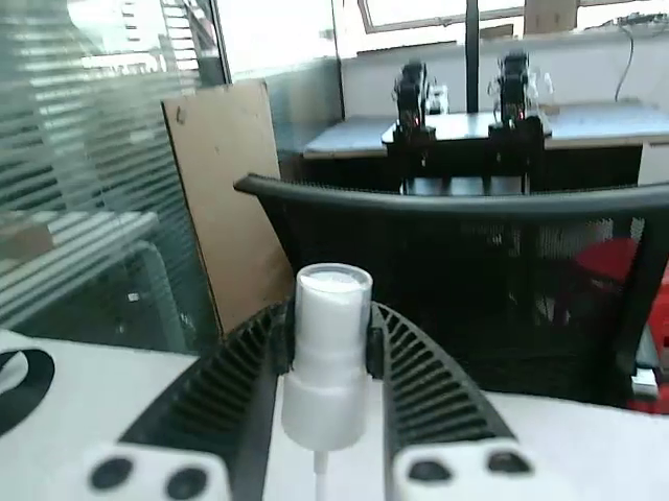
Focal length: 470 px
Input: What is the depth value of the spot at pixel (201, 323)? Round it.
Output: 124 centimetres
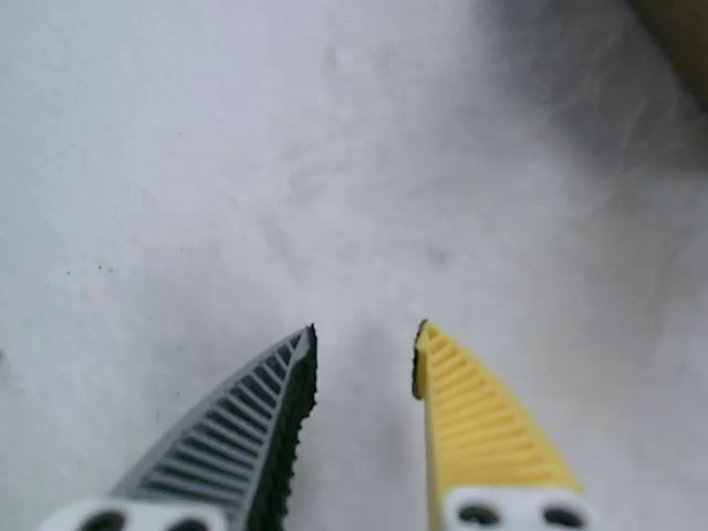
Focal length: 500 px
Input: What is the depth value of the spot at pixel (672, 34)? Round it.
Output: 16 centimetres
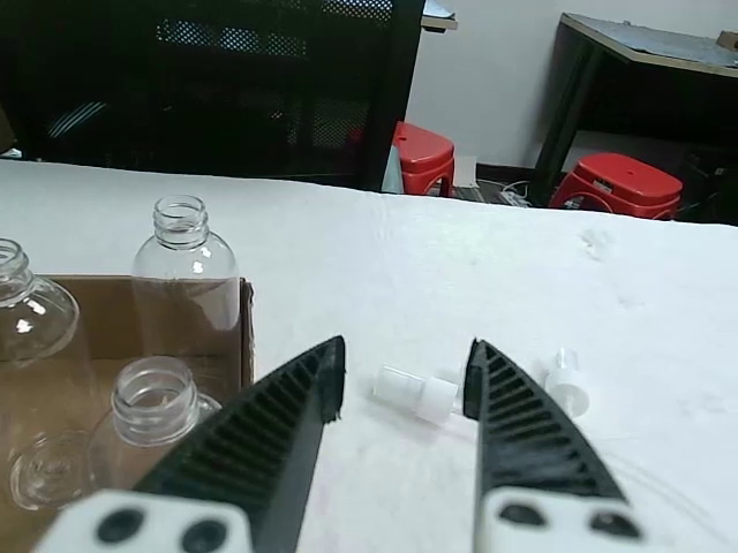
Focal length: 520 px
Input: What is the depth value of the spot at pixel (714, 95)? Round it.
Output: 193 centimetres
